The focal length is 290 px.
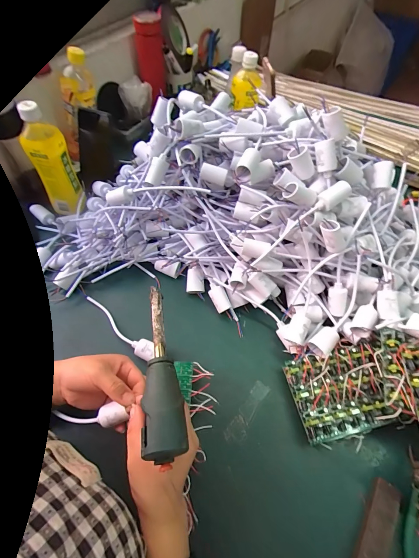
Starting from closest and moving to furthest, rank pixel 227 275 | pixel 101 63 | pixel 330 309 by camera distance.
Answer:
pixel 330 309 < pixel 227 275 < pixel 101 63

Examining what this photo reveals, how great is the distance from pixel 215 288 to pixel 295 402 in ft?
0.714

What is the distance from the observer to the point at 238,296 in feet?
1.657

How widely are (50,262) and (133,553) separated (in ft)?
1.493

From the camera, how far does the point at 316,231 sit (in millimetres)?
450

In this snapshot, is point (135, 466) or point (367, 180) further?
point (367, 180)

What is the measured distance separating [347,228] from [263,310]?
187 millimetres

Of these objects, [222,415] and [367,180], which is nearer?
[222,415]

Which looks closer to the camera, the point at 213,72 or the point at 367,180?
the point at 367,180

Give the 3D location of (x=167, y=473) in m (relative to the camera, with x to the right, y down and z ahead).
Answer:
(-0.042, 0.193, 0.285)

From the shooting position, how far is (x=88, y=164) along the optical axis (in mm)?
1030

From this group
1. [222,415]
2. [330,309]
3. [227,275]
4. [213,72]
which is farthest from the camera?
[213,72]

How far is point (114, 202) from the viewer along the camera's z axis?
1.687 ft

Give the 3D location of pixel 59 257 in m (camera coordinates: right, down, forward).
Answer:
(-0.273, -0.039, 0.525)

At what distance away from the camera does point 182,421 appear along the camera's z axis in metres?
0.265

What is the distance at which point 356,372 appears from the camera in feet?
1.396

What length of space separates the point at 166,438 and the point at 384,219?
0.477 metres

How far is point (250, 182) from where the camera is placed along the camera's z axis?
1.555 ft

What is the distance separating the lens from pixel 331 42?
2.105 meters

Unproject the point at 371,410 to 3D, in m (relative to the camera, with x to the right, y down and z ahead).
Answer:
(0.225, 0.182, 0.399)

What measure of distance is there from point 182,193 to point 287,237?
0.210 metres

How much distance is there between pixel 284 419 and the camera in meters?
0.429

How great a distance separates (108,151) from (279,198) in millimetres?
651
